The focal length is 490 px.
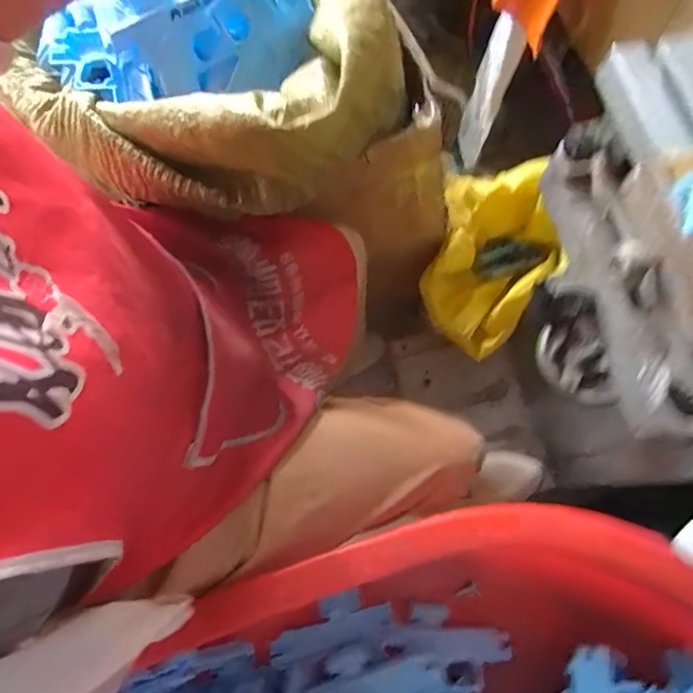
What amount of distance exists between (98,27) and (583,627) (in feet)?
2.657

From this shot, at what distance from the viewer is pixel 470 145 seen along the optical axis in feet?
3.768

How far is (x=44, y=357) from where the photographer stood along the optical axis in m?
0.196

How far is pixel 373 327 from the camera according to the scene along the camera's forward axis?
1.038 m

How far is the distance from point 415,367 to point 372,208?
1.211 ft

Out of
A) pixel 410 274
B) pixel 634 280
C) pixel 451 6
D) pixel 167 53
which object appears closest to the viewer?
pixel 634 280

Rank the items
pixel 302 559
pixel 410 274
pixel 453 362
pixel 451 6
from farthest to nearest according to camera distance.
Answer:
pixel 451 6 > pixel 453 362 > pixel 410 274 > pixel 302 559

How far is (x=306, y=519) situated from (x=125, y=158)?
0.392m

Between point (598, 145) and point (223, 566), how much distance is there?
43.7cm

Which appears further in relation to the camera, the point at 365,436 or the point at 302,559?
the point at 365,436

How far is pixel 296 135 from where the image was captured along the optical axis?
15.66 inches

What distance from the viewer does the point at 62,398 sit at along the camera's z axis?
195mm

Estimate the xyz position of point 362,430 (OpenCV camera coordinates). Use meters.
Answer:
(0.017, 0.089, 0.518)

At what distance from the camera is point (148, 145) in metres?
0.474

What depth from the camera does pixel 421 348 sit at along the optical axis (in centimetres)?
102.7

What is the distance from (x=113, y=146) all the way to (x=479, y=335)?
2.199 feet

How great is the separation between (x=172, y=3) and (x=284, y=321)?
1.122 feet

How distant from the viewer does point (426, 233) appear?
77.1 centimetres

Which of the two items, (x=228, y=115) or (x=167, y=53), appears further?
(x=167, y=53)

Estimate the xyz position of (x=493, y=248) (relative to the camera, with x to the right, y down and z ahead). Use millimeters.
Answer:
(306, -203, 1017)

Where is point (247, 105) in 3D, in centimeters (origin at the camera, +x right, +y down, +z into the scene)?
(-8.1, -19.8, 40.2)

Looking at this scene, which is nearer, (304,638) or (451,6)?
(304,638)

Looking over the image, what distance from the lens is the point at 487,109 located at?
1.104m
